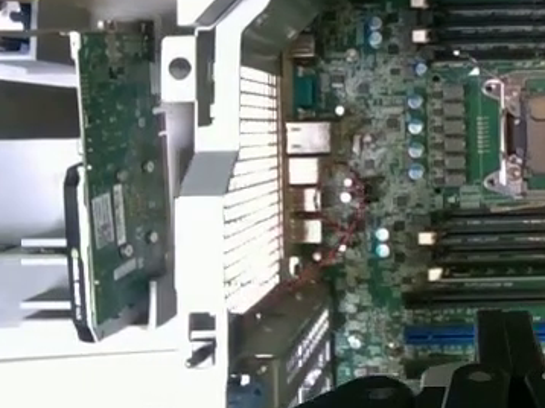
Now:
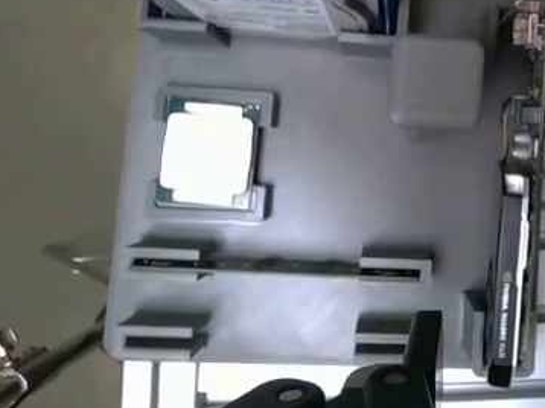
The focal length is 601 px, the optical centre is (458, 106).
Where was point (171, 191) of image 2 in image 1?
out of view
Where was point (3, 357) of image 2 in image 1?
out of view
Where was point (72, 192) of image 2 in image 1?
hidden
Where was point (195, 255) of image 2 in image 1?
out of view
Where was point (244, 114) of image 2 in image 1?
out of view
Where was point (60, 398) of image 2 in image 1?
hidden
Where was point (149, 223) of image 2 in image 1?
out of view
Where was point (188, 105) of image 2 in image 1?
out of view
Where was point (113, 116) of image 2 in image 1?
hidden
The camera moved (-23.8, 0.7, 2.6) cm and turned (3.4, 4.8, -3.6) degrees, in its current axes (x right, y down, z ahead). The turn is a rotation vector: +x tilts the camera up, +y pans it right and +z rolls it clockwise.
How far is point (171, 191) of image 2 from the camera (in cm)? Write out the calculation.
In image 1: out of view, so can't triangulate
Estimated depth ~ 29.3 cm
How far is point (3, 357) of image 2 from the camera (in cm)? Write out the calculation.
In image 1: out of view, so can't triangulate
Estimated depth ~ 46.2 cm
